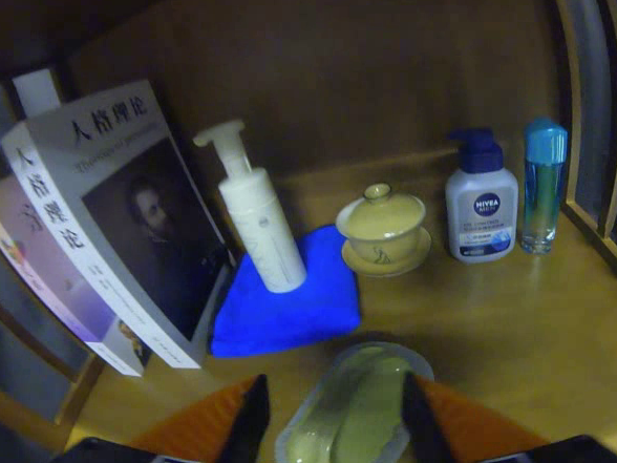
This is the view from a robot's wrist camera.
<question>Tell me the distance from the viewpoint to the lidded cup at (382,227).
(A) 131 millimeters
(B) 280 millimeters</question>
<answer>B</answer>
<question>Does the spot at (426,329) sit beyond the 160 millimeters mark from the camera?
(A) No
(B) Yes</question>
<answer>B</answer>
<question>what is distance of the bench at (532,348) to the camera
(A) 196 millimeters
(B) 279 millimeters</question>
<answer>A</answer>
<question>distance from the bench at (532,348) to the lidded cup at (382,227)?
(A) 332 millimeters
(B) 81 millimeters
(C) 164 millimeters</question>
<answer>C</answer>
<question>Calculate the distance from the spot at (498,196) to the spot at (408,150).
(A) 173 millimeters
(B) 114 millimeters
(C) 263 millimeters</question>
<answer>B</answer>
